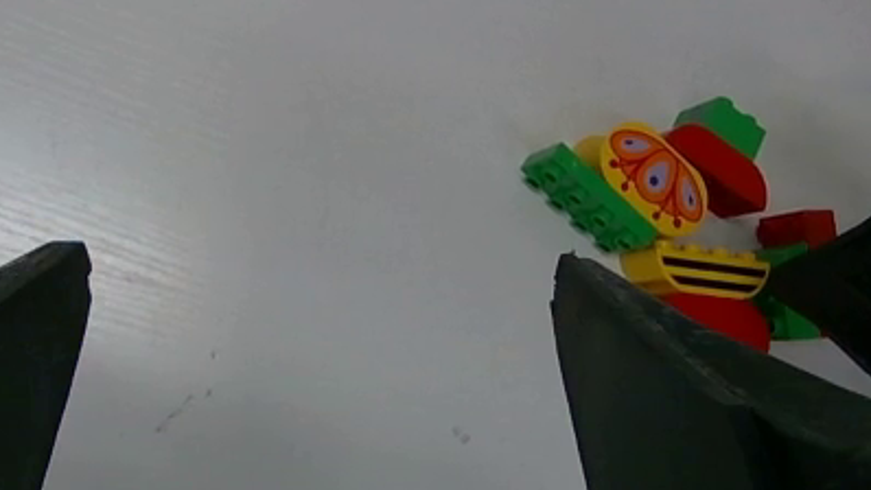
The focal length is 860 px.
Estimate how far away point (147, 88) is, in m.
0.38
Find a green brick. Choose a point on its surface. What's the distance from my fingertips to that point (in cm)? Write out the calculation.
Where the fingertips would meet: pixel (315, 270), depth ≈ 14.9 cm
Green brick: pixel (736, 127), depth ≈ 42.2 cm
Forward = object depth − fingertip depth = 42.2 − 14.9 = 27.3 cm
Right of the fingertips ≈ 19.7 cm
Down from the fingertips ≈ -3.9 cm
Straight-line distance = √(forward² + right² + down²) = √(27.3² + 19.7² + (-3.9)²) = 33.9 cm
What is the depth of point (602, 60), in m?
0.44
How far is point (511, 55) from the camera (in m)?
0.43
